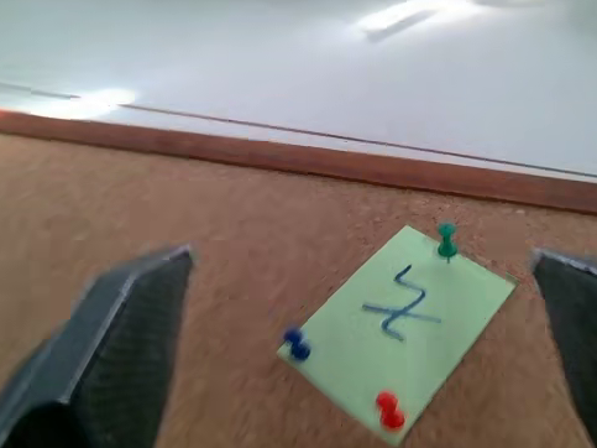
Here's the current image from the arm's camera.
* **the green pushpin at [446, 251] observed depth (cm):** 19.3
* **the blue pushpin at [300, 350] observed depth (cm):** 17.1
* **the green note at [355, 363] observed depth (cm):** 16.9
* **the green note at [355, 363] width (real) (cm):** 5.0
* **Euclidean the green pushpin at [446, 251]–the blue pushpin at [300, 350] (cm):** 7.1
